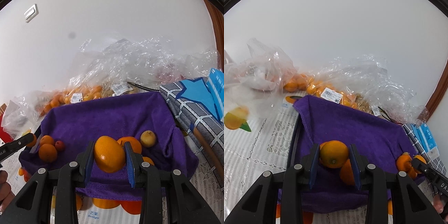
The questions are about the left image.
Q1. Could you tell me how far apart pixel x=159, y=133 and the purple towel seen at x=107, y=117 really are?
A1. 5.2 inches.

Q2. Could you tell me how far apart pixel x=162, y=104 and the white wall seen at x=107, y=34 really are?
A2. 12.2 inches.

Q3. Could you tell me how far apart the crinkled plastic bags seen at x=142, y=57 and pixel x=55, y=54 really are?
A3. 13.9 inches.

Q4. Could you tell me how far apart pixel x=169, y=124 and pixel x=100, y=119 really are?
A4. 6.4 inches.

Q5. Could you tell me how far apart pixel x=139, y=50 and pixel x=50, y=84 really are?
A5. 16.9 inches.

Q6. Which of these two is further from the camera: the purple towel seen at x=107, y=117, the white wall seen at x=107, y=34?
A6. The white wall.

